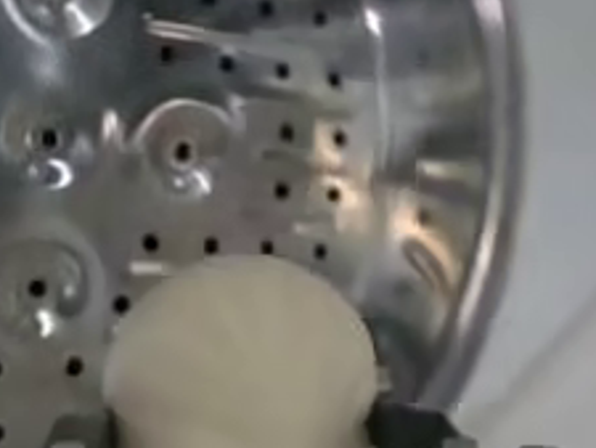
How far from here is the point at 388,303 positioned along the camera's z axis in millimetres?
336

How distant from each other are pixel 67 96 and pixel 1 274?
0.214 ft

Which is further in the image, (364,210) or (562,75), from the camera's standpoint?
(562,75)

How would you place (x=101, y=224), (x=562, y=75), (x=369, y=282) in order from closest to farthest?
(x=101, y=224)
(x=369, y=282)
(x=562, y=75)

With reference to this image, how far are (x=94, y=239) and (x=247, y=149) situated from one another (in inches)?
2.71

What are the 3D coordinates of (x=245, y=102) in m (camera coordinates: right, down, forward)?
(-0.021, -0.046, 0.333)

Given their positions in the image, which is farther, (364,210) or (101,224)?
(364,210)

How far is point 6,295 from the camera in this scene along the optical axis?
0.291 m

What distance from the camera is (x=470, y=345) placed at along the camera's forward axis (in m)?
0.307

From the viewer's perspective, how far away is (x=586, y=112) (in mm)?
623

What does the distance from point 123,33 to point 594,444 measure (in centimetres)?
39.8

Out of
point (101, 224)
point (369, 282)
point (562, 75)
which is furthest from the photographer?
point (562, 75)

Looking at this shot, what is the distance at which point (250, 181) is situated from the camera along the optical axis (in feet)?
1.098

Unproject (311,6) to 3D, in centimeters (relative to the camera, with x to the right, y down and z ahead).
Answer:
(0.4, -8.5, 34.3)

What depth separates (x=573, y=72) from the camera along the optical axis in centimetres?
61.6

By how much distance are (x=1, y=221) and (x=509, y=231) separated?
177mm

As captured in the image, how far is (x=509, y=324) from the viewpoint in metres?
0.597

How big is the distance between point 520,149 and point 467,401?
30.9 centimetres

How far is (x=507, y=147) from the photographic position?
1.023 ft

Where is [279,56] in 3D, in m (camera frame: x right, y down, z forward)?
(-0.008, -0.064, 0.339)

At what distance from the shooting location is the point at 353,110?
35.1 centimetres

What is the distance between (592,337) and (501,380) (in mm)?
75

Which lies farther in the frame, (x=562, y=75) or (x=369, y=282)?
(x=562, y=75)
